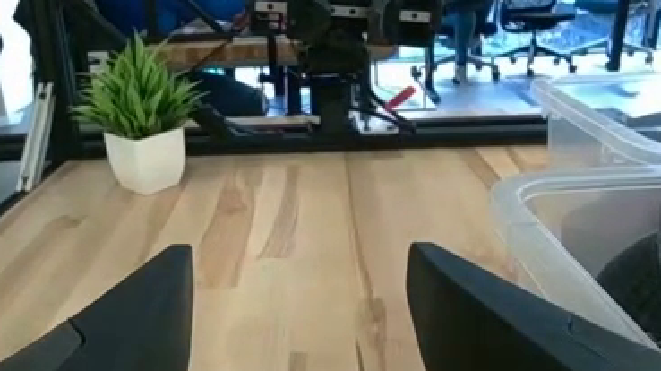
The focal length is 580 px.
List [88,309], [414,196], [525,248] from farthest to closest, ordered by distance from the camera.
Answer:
[414,196] > [525,248] > [88,309]

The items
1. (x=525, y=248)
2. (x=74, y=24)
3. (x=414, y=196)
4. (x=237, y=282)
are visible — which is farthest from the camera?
(x=74, y=24)

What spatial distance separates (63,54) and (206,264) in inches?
15.57

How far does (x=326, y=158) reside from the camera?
732 millimetres

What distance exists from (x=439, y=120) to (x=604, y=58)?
362.4 cm

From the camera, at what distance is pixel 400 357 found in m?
0.379

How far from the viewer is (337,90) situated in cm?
74.5

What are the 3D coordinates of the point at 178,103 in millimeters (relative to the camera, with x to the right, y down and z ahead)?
(-167, -90, 621)

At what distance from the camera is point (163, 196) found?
63.0 centimetres

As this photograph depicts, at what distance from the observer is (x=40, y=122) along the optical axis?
696mm

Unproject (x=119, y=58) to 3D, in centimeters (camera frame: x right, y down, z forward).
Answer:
(-22.9, -13.8, 60.5)

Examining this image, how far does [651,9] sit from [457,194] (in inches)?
160.94

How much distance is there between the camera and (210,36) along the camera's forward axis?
6.003ft

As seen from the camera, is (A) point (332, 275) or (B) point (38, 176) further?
(B) point (38, 176)

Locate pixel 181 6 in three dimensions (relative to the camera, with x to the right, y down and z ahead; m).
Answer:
(-0.516, -0.620, 1.959)

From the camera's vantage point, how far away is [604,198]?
26.1cm

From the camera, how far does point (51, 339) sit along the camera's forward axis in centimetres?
6.5

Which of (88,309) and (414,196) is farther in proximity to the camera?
(414,196)

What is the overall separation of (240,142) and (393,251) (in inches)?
12.61

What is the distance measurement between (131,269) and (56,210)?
0.177 metres

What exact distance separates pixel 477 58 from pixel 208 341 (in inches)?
146.11

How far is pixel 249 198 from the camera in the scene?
62.0 centimetres

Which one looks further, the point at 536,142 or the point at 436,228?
the point at 536,142
